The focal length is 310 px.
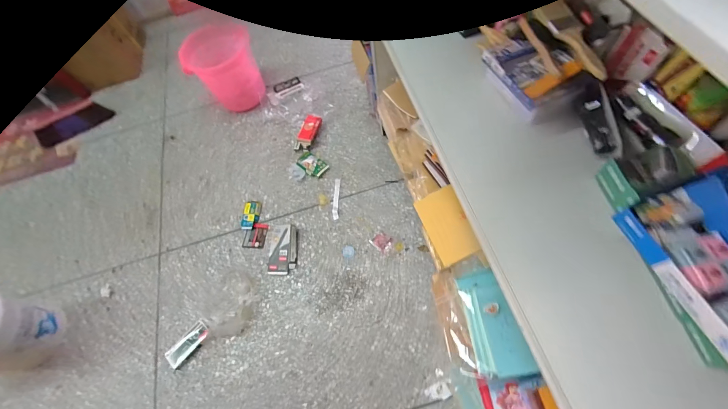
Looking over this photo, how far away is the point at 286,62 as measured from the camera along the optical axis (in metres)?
1.701

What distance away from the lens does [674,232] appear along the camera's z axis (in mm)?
439

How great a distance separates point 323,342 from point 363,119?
97.4 cm

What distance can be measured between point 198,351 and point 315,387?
446 mm

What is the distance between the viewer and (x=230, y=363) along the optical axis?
1088 millimetres

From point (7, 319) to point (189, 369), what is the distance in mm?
575

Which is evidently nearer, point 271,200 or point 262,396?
point 262,396

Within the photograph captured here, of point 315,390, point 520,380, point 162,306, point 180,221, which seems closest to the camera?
point 520,380

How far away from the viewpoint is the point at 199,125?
5.000 ft

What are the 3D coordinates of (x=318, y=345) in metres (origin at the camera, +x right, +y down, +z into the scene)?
(-0.156, 0.483, 1.073)

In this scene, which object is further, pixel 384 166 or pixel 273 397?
pixel 384 166

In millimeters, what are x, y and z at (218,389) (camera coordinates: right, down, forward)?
(-495, 631, 1063)

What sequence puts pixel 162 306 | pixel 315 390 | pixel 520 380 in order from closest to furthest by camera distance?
1. pixel 520 380
2. pixel 315 390
3. pixel 162 306

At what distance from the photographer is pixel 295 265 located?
1.208 metres

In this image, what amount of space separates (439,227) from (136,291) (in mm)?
1202

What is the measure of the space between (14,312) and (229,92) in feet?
3.688

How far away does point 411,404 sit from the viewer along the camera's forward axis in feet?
3.171

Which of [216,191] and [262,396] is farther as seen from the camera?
[216,191]

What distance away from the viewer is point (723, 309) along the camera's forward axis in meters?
0.381

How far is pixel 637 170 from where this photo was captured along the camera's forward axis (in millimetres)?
513

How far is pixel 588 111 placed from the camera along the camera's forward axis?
0.611m

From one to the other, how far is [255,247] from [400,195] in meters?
0.629

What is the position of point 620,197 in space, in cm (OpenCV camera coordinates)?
(43.2, -1.2, 52.5)
